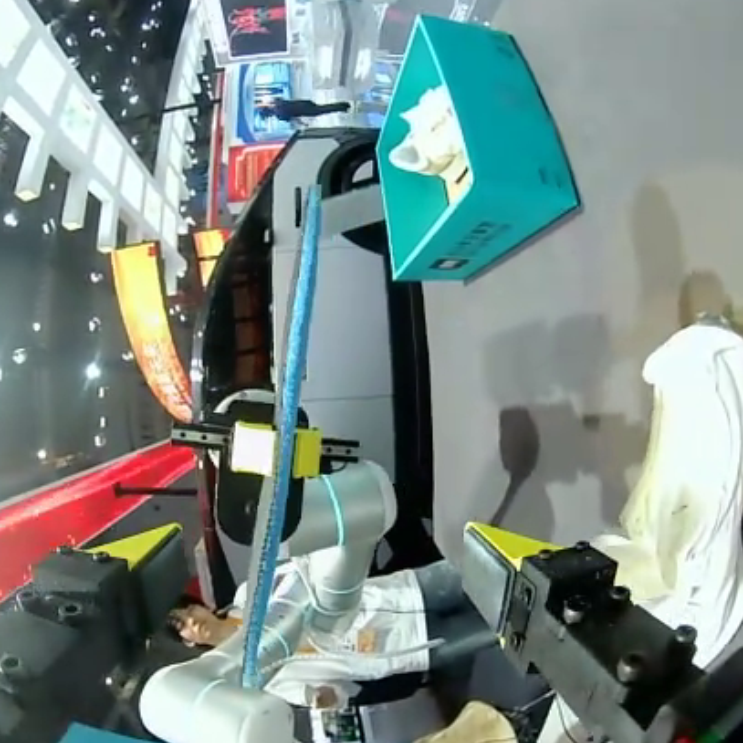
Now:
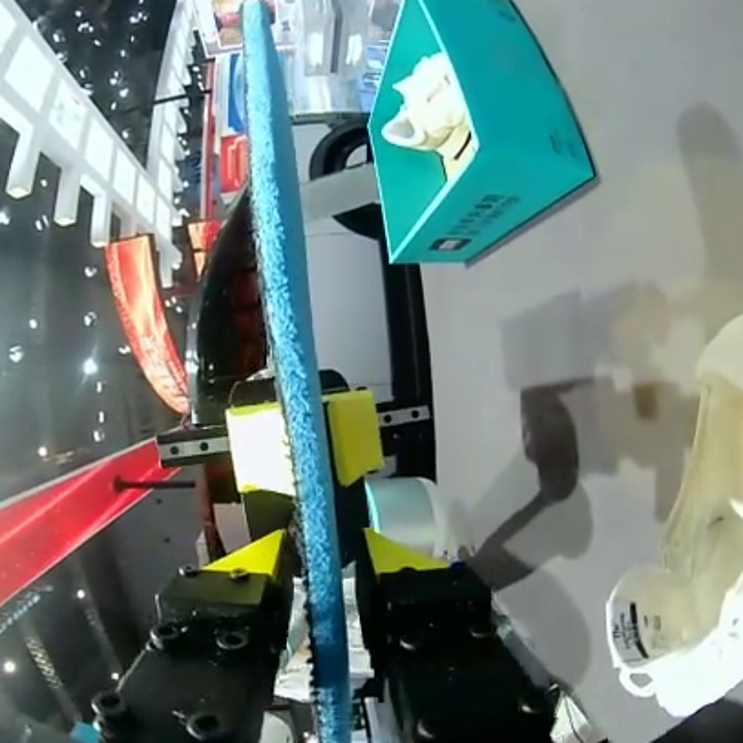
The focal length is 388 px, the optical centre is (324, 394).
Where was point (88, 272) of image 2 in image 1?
[94, 278]
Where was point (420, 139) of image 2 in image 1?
[424, 165]
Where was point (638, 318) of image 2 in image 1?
[613, 334]
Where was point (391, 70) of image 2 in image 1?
[399, 99]
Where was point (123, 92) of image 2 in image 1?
[133, 99]
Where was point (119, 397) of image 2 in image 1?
[121, 403]
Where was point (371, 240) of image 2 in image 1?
[377, 255]
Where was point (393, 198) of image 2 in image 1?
[398, 218]
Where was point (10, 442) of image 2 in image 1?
[10, 443]
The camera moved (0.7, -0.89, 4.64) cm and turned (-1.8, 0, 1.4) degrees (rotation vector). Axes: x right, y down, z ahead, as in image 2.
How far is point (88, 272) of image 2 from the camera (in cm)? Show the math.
In image 1: (94, 278)
Lens distortion: too large to triangulate
Estimated depth: about 536.7 cm
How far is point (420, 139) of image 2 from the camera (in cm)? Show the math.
In image 1: (424, 165)
Lens distortion: too large to triangulate
Estimated depth: about 49.3 cm
